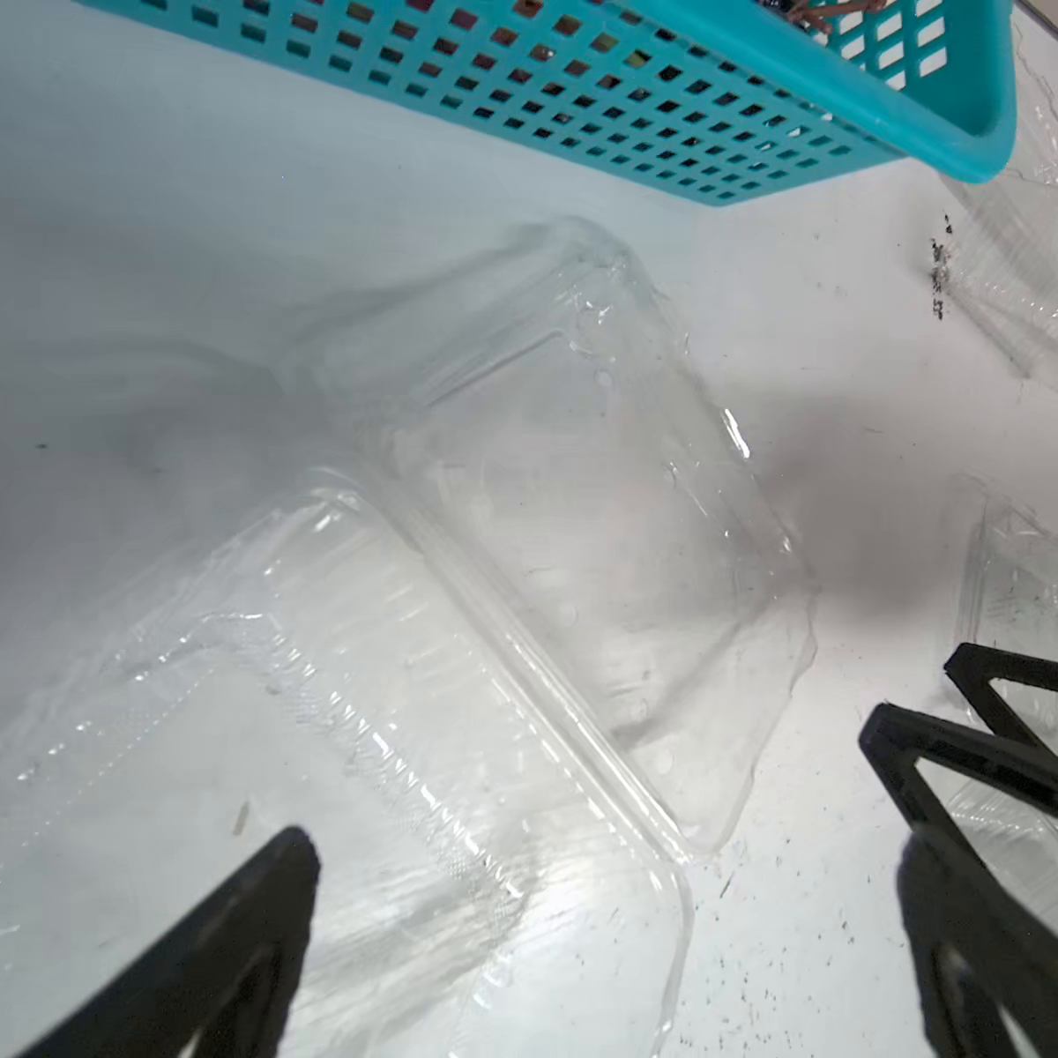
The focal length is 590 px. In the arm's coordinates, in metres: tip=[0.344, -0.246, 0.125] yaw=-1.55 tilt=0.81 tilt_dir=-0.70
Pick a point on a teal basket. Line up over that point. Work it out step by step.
Teal basket: pixel (691, 97)
Where the gripper would land: (405, 723)
Gap right in the image ≈ 0.057 m
Gap up in the image ≈ 0.172 m
Image right, in the arm's axes = (cos(yaw), sin(yaw)) = (cos(-1.55), sin(-1.55)) = (0.021, -1.000)
Image up, in the arm's axes = (-sin(yaw), cos(yaw)) = (1.000, 0.021)
Move = gap right × image right + gap up × image up = 0.057 × (0.021, -1.000) + 0.172 × (1.000, 0.021) = (0.173, -0.053) m
Target = tip + move = (0.344, -0.246) + (0.173, -0.053) = (0.517, -0.299) m
Distance to move = √(0.173² + (-0.053)²) = 0.181 m
Lined up to begin with (within 0.02 m)? 0.181 ≥ 0.02, so no
